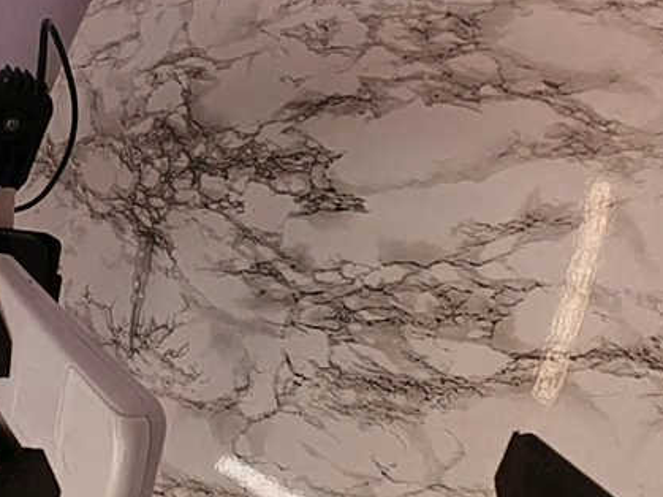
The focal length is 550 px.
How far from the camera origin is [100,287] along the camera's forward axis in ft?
1.837

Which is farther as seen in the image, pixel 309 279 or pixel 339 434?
pixel 309 279

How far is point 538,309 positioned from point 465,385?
2.88 inches

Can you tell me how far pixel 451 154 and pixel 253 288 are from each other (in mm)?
201

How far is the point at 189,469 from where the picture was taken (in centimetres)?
45.9

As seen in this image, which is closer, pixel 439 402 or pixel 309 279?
pixel 439 402

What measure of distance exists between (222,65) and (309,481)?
0.417m

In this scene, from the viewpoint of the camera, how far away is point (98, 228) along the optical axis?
583mm

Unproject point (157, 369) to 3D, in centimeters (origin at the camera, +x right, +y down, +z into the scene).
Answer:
(-16.5, 11.9, 49.9)

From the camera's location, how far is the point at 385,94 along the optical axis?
45.2cm

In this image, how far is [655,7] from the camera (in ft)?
1.164

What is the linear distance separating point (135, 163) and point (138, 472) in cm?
50.2

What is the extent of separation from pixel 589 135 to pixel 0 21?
79.5 centimetres

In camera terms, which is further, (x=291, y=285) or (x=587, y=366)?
(x=291, y=285)

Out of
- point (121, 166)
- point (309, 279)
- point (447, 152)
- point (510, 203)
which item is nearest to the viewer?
point (510, 203)

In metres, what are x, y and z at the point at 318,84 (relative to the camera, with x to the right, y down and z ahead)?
(-0.010, -0.150, 0.485)

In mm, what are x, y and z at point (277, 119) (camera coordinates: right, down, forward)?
(-50, -120, 498)

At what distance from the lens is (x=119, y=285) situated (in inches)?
21.51

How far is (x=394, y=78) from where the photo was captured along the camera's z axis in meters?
0.451

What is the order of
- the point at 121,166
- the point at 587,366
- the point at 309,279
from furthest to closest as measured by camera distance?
the point at 121,166 → the point at 309,279 → the point at 587,366

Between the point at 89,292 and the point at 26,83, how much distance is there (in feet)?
1.339

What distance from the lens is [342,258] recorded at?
1.437 feet

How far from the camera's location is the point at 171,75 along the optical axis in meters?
0.583
